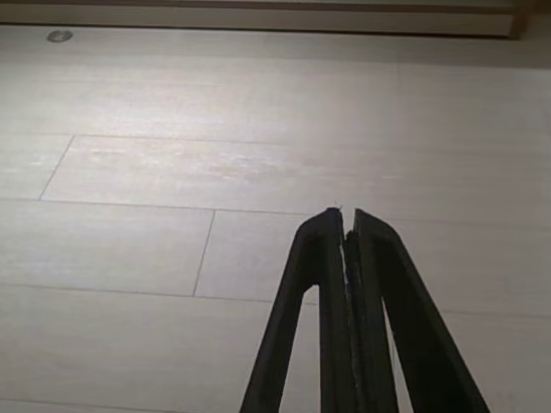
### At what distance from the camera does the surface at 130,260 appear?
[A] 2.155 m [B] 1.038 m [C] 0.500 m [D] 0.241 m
B

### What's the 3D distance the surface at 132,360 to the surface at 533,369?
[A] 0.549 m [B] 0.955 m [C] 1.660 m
A

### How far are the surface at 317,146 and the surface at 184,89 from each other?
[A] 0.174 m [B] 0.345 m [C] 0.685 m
B

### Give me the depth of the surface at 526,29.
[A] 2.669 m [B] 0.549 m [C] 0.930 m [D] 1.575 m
D

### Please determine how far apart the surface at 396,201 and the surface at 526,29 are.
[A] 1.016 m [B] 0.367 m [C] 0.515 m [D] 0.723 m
D

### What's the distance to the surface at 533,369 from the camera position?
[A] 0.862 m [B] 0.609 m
A

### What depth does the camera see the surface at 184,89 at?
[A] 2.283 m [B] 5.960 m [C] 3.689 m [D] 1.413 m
D

